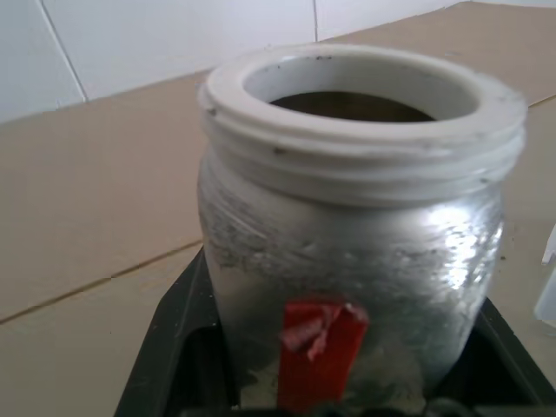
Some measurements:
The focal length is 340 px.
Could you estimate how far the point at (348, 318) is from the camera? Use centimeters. Its depth is about 5.7 cm.
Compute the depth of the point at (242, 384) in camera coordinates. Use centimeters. I'd say 6.4 cm.
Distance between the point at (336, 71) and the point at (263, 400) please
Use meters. About 0.062 m apart.
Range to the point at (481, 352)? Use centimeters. I'd estimate 6.2 cm.
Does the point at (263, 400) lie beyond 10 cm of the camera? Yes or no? no
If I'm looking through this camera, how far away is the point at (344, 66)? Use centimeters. It's 6.1 cm away.
